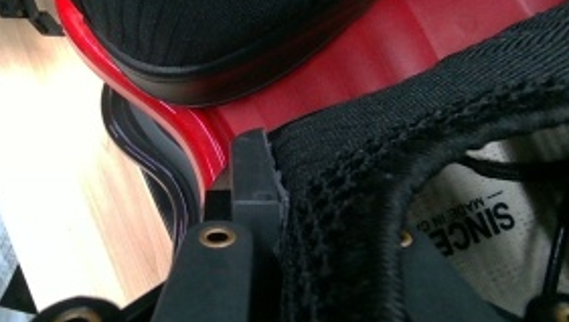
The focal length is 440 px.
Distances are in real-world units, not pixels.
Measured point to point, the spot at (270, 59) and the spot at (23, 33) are 441mm apart.
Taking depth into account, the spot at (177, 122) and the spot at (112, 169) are 322mm apart.
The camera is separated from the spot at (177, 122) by 185mm.
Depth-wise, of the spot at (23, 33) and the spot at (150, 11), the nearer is the spot at (150, 11).
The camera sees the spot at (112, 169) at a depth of 472mm.
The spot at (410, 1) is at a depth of 172mm.
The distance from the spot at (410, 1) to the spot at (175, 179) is 268mm.
